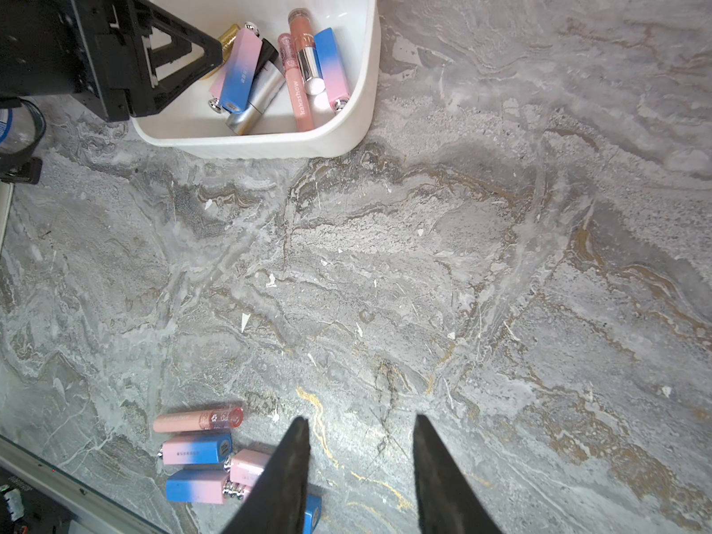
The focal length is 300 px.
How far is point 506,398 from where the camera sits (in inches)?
9.22

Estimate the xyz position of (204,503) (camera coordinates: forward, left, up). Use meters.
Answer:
(0.315, 0.157, -0.229)

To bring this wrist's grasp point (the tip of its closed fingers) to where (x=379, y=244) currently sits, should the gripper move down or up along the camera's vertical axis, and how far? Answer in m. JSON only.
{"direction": "up", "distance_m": 0.069}

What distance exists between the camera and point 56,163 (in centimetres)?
43.9

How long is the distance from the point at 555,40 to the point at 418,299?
230mm

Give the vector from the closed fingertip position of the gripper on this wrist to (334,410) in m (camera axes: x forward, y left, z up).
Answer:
(0.183, 0.022, -0.075)

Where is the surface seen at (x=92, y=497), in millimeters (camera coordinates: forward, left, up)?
(367, 314, -258)

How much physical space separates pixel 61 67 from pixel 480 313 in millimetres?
313

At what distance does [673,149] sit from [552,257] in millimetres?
108

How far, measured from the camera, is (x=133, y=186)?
38.5 centimetres

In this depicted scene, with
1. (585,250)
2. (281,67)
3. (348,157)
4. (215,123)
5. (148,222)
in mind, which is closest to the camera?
(585,250)

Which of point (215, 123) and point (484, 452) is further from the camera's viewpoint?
point (215, 123)

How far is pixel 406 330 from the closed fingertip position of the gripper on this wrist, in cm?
17.2

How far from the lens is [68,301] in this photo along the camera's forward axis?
407mm

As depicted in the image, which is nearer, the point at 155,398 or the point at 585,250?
the point at 585,250

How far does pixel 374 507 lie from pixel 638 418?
21.3 centimetres

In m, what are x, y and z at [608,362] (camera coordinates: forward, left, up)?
(0.215, -0.185, -0.065)

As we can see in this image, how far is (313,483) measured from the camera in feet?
0.92

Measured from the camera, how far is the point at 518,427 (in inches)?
9.06

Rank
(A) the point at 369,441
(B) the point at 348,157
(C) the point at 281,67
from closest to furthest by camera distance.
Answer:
(A) the point at 369,441 < (B) the point at 348,157 < (C) the point at 281,67

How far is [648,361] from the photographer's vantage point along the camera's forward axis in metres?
0.21

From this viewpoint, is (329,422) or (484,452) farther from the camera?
(329,422)

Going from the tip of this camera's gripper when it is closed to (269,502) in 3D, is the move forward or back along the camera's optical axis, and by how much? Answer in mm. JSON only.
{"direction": "back", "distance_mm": 32}

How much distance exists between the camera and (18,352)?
1.420 feet

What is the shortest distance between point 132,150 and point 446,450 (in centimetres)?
48.0

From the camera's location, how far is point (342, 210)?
291 millimetres

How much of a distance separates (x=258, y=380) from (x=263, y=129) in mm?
247
